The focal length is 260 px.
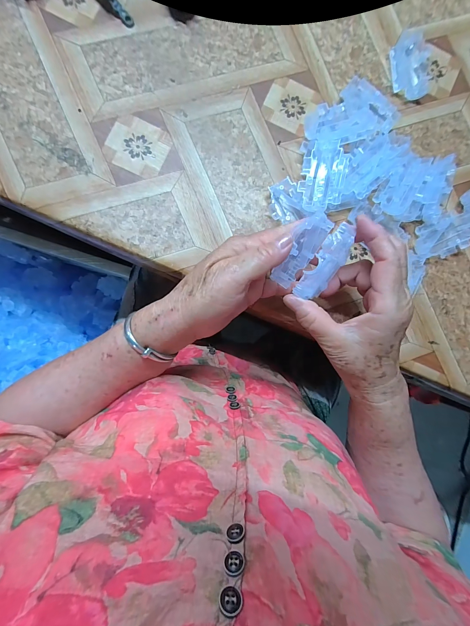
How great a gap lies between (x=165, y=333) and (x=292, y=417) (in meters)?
0.164

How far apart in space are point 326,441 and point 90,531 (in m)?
0.206

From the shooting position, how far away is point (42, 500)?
155 millimetres

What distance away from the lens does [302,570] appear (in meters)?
0.149

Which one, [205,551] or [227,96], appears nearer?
[205,551]

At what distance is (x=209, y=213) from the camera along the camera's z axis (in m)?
0.287

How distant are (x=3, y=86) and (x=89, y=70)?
0.087 m

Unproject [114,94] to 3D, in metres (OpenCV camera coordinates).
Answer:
(-0.128, -0.233, 0.281)

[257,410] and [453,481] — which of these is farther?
[453,481]

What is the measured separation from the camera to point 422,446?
125.7 cm

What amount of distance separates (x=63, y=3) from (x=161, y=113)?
0.485 feet

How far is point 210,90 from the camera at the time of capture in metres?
0.290

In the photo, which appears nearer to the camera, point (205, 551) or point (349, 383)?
point (205, 551)

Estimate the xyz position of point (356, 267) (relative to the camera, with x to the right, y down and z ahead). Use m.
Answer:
(0.112, -0.043, 0.244)

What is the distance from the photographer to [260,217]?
29.1cm

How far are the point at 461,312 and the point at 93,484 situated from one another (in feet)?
1.309

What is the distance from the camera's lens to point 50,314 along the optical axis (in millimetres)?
558

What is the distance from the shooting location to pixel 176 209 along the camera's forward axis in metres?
0.284

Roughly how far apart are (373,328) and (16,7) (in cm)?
47.2

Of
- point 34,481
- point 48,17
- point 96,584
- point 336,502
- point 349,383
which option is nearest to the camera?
point 96,584

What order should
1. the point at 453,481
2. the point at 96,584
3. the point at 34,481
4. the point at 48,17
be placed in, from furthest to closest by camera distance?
the point at 453,481
the point at 48,17
the point at 34,481
the point at 96,584

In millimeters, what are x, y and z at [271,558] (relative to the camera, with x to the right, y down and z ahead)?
(21, 141, 151)

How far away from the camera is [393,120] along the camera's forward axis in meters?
0.296
